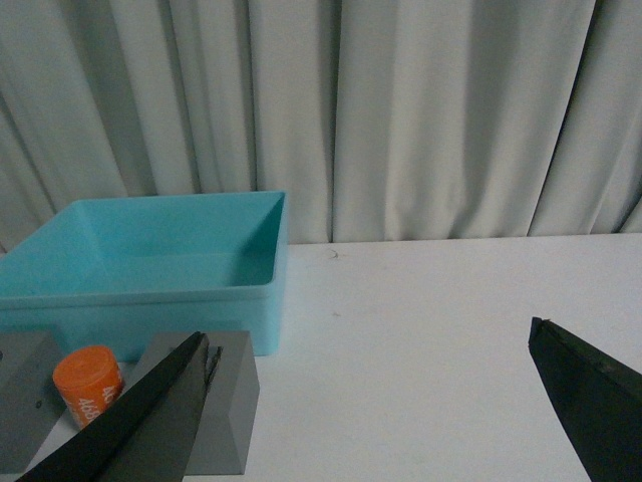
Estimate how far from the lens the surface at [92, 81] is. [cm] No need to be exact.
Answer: 53 cm.
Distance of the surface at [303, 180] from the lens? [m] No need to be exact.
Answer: 0.60 m.
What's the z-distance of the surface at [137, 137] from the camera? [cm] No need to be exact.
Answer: 57 cm.
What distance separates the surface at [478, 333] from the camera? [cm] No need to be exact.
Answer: 47 cm.
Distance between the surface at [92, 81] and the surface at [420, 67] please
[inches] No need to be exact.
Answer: 17 in.
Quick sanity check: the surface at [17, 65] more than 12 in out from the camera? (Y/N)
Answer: Y.
